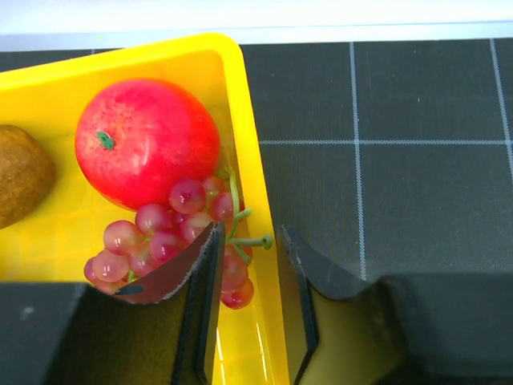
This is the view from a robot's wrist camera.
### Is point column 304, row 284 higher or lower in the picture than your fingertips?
lower

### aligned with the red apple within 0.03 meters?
no

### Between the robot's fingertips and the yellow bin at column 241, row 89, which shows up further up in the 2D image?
the yellow bin at column 241, row 89

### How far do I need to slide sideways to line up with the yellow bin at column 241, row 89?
left by 0.005 meters

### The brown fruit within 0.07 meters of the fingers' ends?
no

